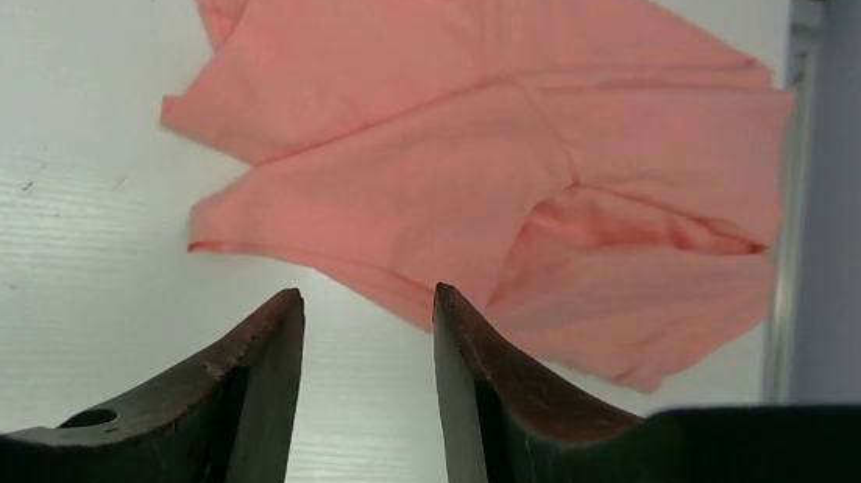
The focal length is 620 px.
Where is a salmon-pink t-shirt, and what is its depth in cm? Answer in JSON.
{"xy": [496, 139], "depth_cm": 35.5}
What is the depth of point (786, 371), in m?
0.439
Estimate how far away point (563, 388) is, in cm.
8.7
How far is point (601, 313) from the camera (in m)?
0.362
